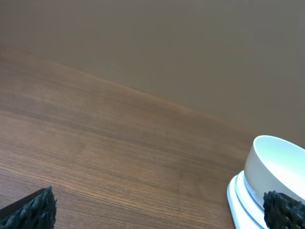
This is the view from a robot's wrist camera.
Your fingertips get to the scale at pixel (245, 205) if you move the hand 0.119 m right, 0.185 m down and 0.175 m forward.
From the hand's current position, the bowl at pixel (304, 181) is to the right.
